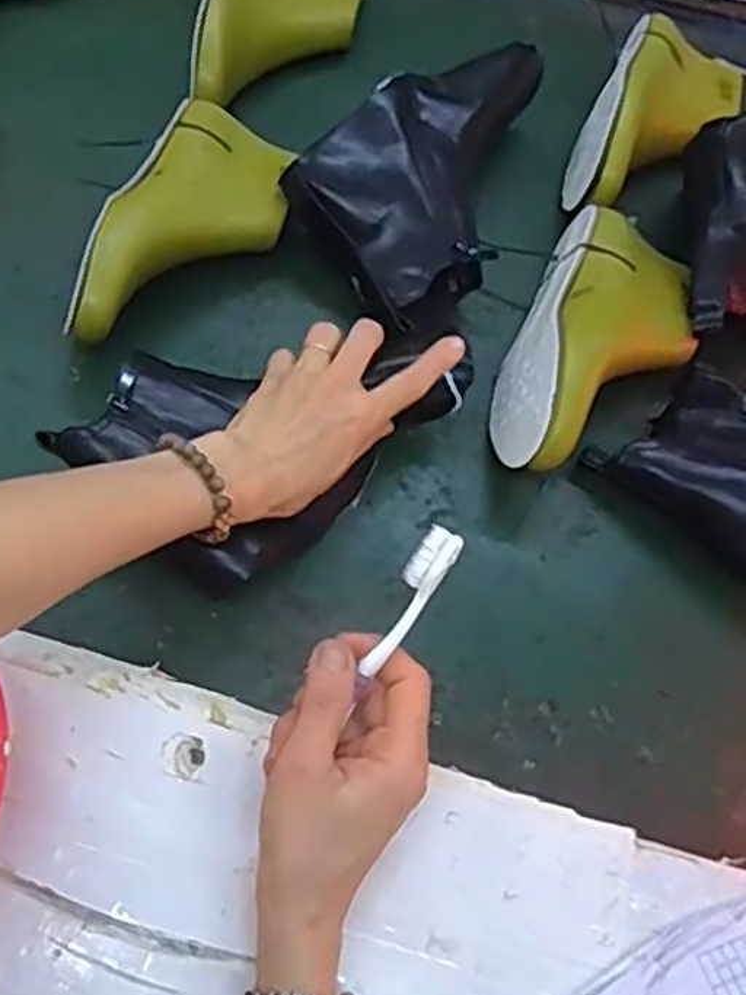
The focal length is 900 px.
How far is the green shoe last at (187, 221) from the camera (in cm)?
62.7
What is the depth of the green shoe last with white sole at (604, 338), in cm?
60.8
